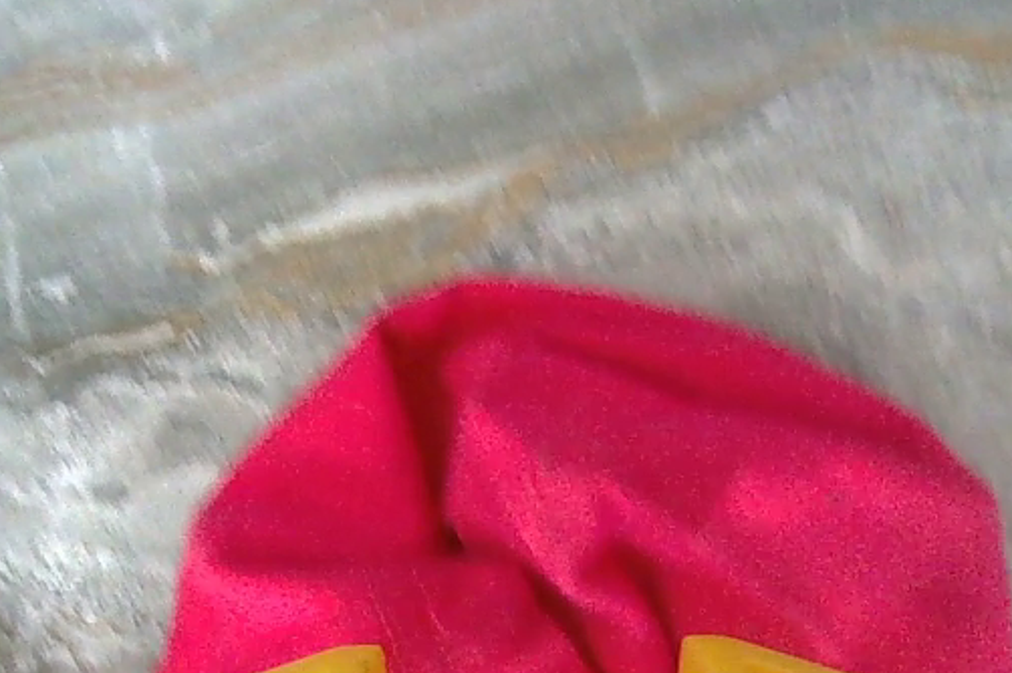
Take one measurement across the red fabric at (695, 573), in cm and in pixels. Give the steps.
Real size ≈ 11.6 cm
Edge pixels: (182, 573), (1004, 573)
Apparent size = 1004 − 182 = 822 px
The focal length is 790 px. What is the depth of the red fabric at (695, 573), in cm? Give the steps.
Depth = focal length × real size / apparent size = 790 × 11.6 / 822 = 11.1 cm
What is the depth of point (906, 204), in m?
0.114
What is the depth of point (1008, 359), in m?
0.111
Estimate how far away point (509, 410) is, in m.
0.111
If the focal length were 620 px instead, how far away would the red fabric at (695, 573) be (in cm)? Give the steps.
Depth = focal length × real size / apparent size = 620 × 11.6 / 822 = 8.7 cm
